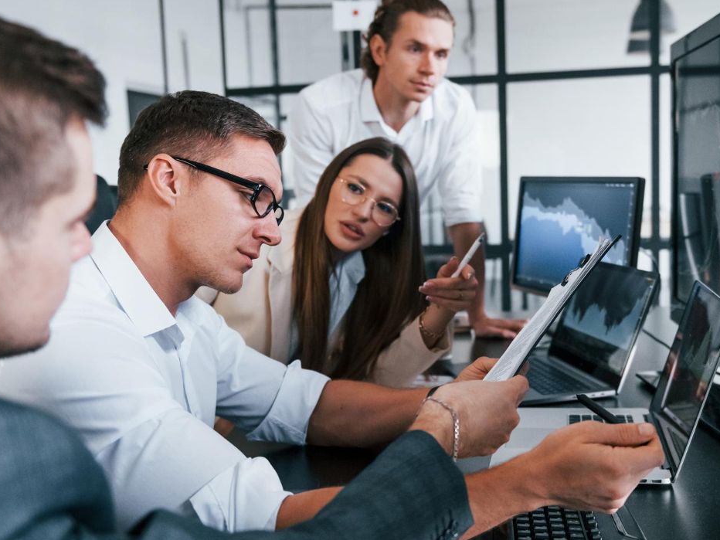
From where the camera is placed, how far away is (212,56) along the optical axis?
293 inches

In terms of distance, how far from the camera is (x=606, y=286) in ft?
5.33

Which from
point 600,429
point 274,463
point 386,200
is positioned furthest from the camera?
point 386,200

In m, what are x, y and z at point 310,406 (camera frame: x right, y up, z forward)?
(-0.08, -0.24, 1.36)

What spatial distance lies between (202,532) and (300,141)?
7.64ft

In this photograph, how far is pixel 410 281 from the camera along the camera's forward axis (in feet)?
6.58

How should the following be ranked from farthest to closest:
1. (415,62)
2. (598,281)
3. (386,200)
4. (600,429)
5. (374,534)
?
(415,62)
(386,200)
(598,281)
(600,429)
(374,534)

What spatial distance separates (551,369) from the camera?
65.7 inches

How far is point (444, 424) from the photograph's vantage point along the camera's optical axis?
2.79 ft

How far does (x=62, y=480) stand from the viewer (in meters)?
0.49

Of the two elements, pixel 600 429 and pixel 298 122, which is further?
pixel 298 122

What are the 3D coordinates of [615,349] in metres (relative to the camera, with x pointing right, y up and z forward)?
(0.50, -0.16, 1.50)

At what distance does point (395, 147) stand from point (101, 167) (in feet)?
15.9

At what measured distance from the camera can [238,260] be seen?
123cm

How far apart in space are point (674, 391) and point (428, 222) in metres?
3.31

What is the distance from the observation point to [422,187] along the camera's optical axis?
2.81 metres

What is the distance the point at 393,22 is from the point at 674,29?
2447mm

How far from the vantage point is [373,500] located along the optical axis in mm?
653

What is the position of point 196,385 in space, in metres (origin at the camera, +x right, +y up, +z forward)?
(-0.26, -0.19, 1.28)

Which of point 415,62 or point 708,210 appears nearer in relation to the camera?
point 708,210

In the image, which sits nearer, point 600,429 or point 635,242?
point 600,429

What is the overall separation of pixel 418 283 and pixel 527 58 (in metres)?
2.97

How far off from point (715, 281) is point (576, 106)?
3.38 m
